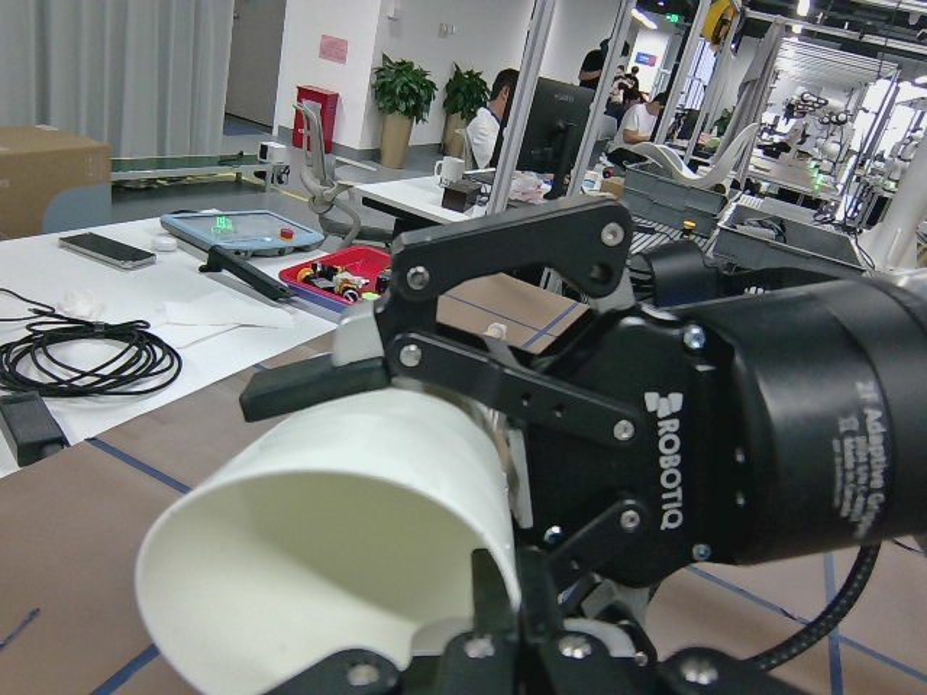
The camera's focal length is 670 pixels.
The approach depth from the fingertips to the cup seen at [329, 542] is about 0.9 inches.
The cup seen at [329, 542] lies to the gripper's left.
